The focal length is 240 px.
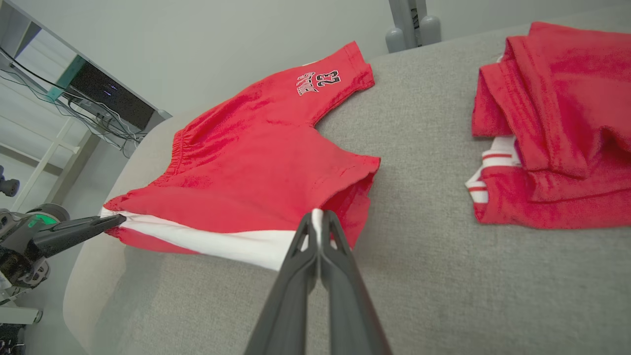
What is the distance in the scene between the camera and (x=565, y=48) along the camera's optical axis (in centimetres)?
16.2

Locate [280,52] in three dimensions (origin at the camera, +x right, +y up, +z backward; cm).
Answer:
(-9.2, 38.1, -63.9)

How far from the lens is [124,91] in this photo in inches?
54.11

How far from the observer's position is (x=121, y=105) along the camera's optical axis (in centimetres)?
135.9

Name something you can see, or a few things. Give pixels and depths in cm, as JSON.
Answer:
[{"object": "folded garment", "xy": [552, 128], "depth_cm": 14.3}]

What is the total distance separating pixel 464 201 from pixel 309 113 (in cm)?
19.5

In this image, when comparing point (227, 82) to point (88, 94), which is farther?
point (88, 94)

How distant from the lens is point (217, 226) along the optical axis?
22.9 cm

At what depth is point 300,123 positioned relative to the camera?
0.960 feet

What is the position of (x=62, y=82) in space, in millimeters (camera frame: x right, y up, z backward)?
(-1237, 559, -1130)

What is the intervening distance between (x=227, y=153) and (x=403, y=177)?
0.738 feet

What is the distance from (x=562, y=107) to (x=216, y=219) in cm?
27.3

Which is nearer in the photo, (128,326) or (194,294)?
(194,294)

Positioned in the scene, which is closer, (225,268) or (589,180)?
(589,180)

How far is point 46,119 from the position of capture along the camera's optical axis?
163.0 centimetres

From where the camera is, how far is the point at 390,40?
1.755ft

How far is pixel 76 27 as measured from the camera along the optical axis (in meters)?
0.70

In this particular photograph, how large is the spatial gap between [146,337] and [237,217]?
222 mm
